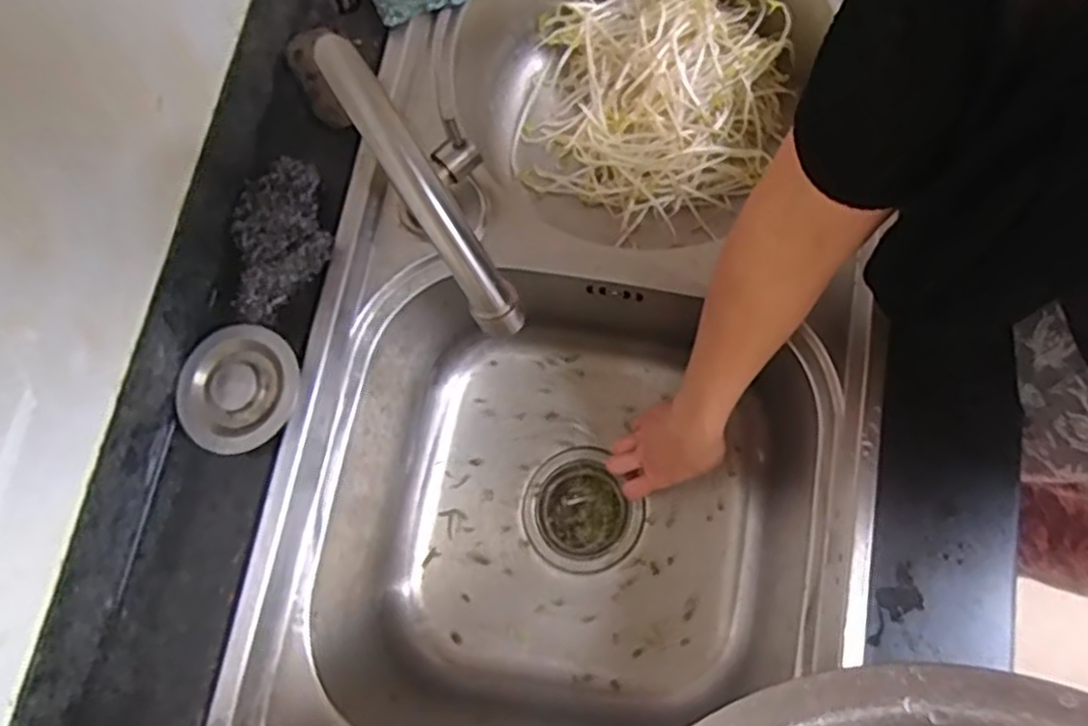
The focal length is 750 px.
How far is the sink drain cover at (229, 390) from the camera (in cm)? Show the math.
Edge pixels: (236, 323), (236, 455)
Real span ≈ 8.9 cm
Span in pixels = 455 − 323 = 132 px
Depth = focal length × real span ÷ span in pixels = 750 × 8.9 ÷ 132 = 50.6 cm
